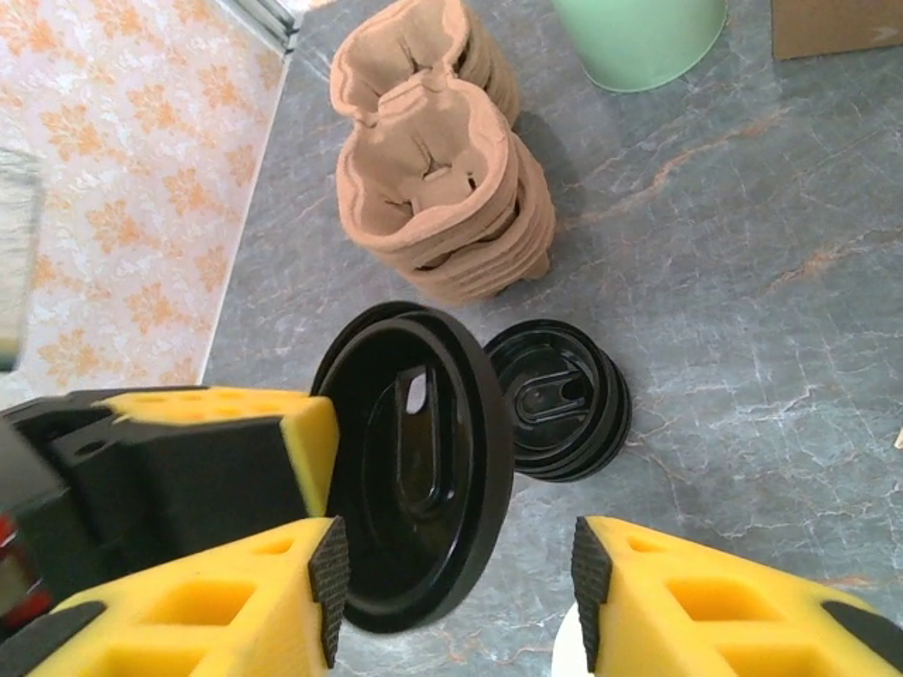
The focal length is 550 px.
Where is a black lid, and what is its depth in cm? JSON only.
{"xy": [566, 388], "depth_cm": 30.9}
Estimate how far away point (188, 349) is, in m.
0.655
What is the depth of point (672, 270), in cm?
35.4
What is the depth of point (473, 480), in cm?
13.6
